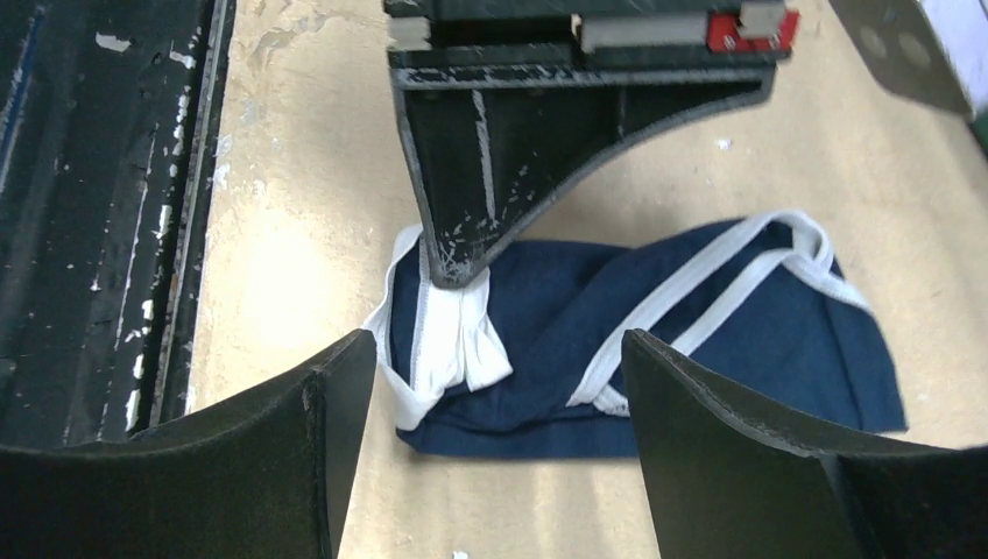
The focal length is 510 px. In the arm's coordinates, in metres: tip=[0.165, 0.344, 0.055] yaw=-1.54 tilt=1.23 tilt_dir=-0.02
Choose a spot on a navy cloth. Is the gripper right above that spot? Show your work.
Navy cloth: pixel (797, 344)
Where the gripper would land: (487, 362)
Error right in the image ~ 0.131 m
Error up in the image ~ 0.011 m
Image right, in the arm's axes = (cos(yaw), sin(yaw)) = (cos(-1.54), sin(-1.54)) = (0.031, -1.000)
Image up, in the arm's axes = (-sin(yaw), cos(yaw)) = (1.000, 0.031)
Move = error right * image right + error up * image up = 0.131 * (0.031, -1.000) + 0.011 * (1.000, 0.031) = (0.015, -0.131) m
New position = tip + move = (0.165, 0.344) + (0.015, -0.131) = (0.180, 0.213) m
Distance to move = sqrt(0.015**2 + (-0.131)**2) = 0.132 m
Lined up (within 0.02 m)? 0.132 >= 0.02, so no
